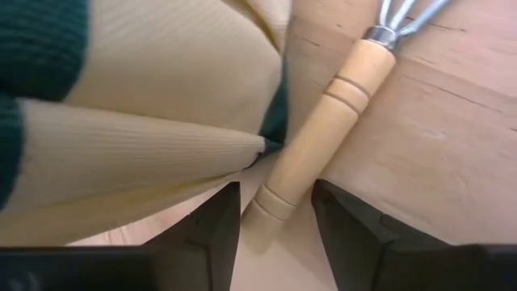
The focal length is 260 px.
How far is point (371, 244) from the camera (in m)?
0.066
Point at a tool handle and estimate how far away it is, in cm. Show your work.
Pixel: (305, 156)
Opposite edges: (253, 233), (381, 45)
Span in pixels = sqrt((381 - 253)^2 + (233 - 45)^2) = 227 px
Physical span ≈ 8.3 cm
Depth = focal length * physical span / span in pixels = 260 * 8.3 / 227 = 9.5 cm
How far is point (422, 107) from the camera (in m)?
0.091
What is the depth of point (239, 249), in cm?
11.9
